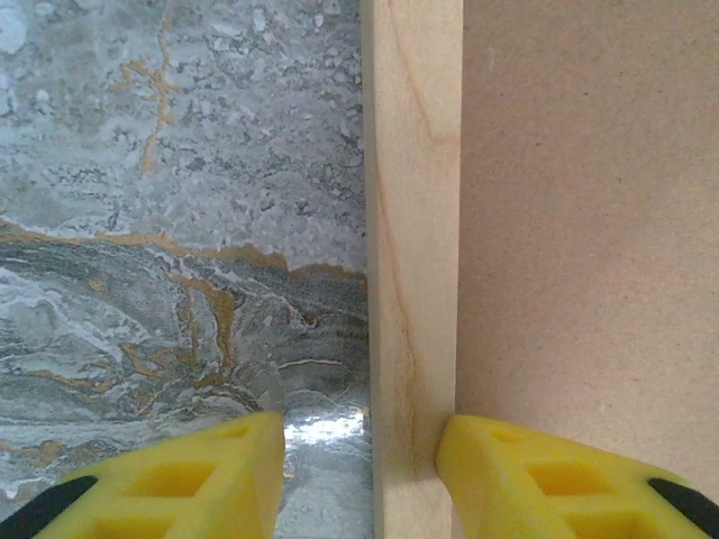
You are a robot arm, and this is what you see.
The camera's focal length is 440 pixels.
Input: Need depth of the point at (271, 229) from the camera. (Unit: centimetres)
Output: The scene depth at the point at (271, 229) is 9.0cm.
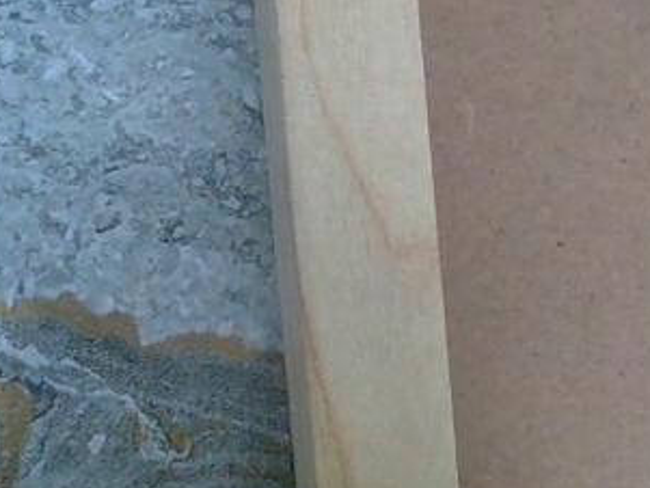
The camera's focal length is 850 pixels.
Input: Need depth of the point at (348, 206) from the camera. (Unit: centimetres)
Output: The scene depth at the point at (348, 206) is 8.5cm.
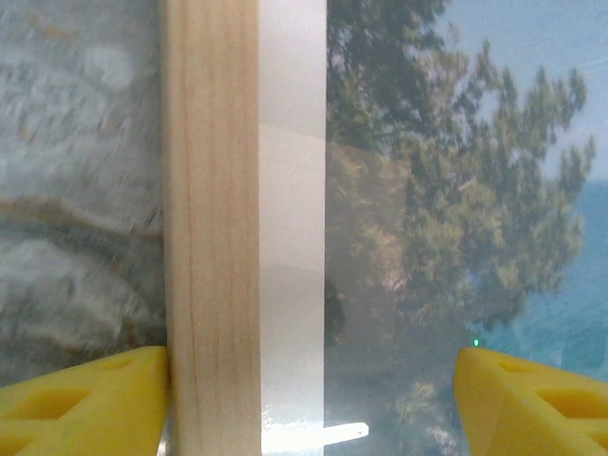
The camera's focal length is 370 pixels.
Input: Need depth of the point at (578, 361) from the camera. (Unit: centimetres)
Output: The scene depth at the point at (578, 361) is 18.4cm.
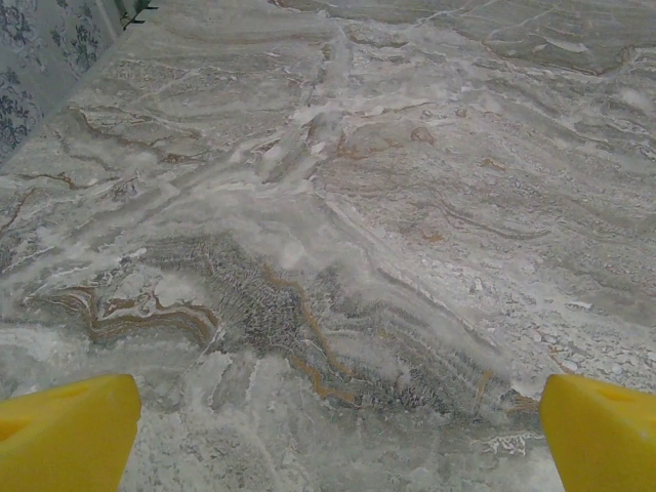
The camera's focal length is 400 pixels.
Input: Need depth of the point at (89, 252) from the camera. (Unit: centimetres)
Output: The scene depth at the point at (89, 252) is 19.1cm.
